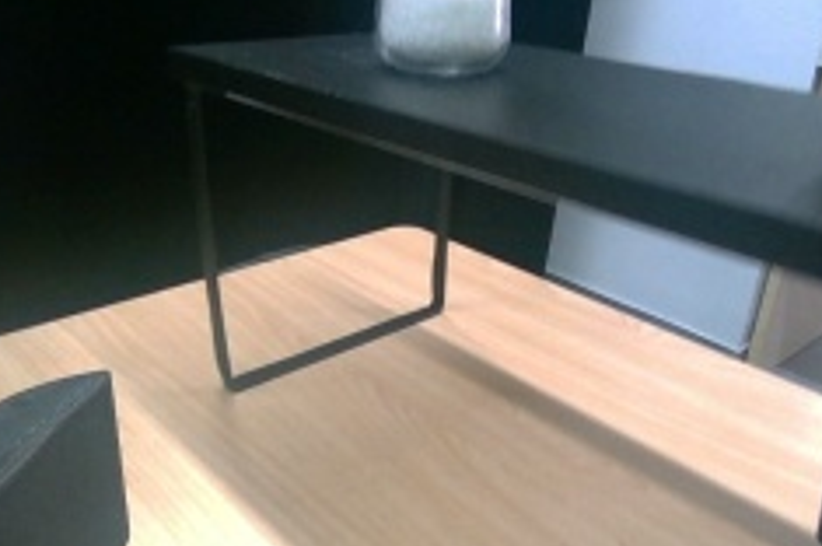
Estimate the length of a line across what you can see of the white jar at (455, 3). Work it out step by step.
Real size ≈ 6.8 cm
Opposite edges: (379, 3), (508, 3)
Apparent size = 508 − 379 = 129 px
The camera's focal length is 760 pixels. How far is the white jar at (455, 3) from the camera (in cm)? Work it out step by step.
Distance = focal length × real size / apparent size = 760 × 6.8 / 129 = 40.1 cm
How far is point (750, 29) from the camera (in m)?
1.50
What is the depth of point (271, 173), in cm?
122.2
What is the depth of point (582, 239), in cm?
197.3
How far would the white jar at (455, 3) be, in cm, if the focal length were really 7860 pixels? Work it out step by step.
Distance = focal length × real size / apparent size = 7860 × 6.8 / 129 = 414.3 cm
